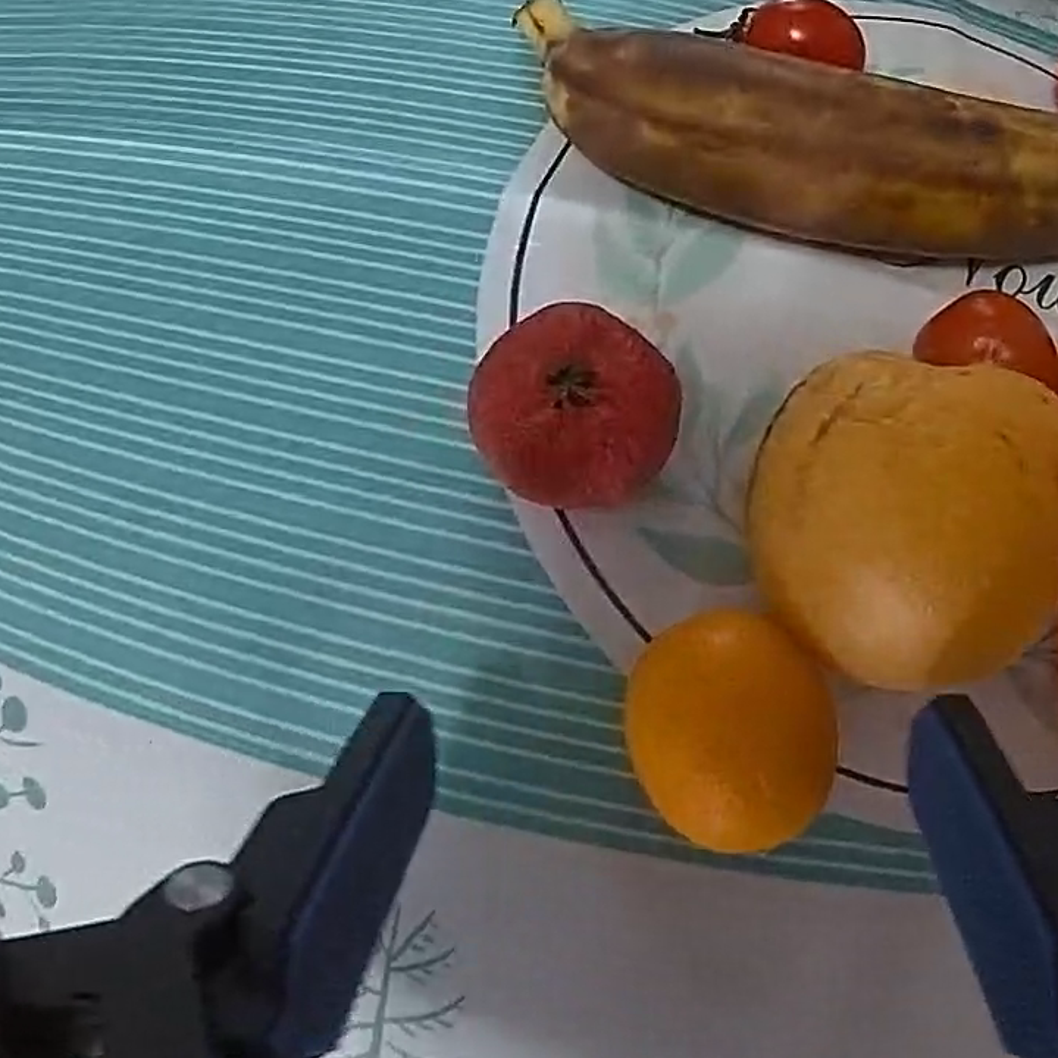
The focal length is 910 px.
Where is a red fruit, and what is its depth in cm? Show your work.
Location: (572, 404)
Opposite edges: (499, 336), (647, 484)
Span in the image = √((647 - 499)² + (484 - 336)²) = 209 px
Real span ≈ 3.3 cm
Depth = focal length · real span / span in the image = 910 · 3.3 / 209 = 14.4 cm
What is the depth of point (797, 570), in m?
0.123
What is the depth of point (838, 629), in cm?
12.2
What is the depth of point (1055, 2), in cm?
23.3
